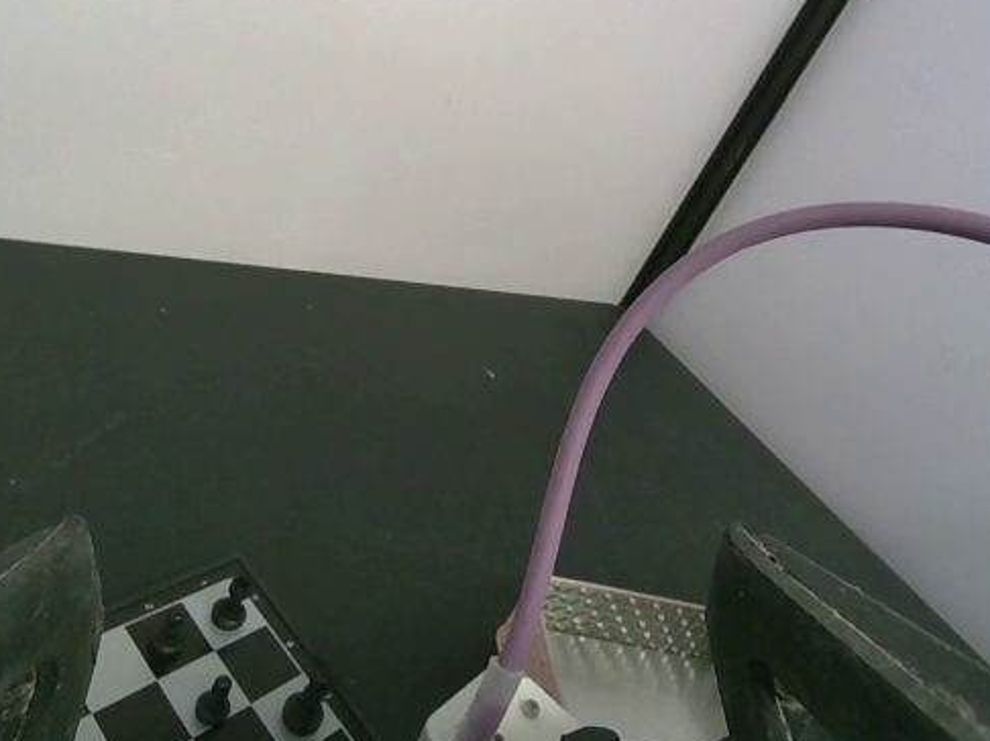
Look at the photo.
(1) gripper to the board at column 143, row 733: go left or go right?
Solution: left
(2) What is the forward (approach-axis) distance from the jaw tips to the board?
Solution: 15 cm
(3) Relative to the claw's center line in the wrist camera, how far up or down is the board?
Solution: down 24 cm
